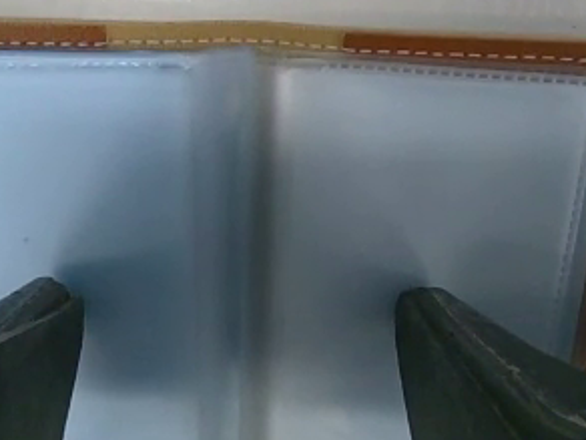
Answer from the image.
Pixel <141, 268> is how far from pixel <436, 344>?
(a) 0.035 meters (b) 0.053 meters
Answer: b
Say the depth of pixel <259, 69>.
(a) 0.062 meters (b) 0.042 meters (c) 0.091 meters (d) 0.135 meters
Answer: d
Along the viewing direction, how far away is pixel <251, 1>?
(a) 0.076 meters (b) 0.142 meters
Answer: b
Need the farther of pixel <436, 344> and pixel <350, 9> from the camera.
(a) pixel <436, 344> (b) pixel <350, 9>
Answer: b
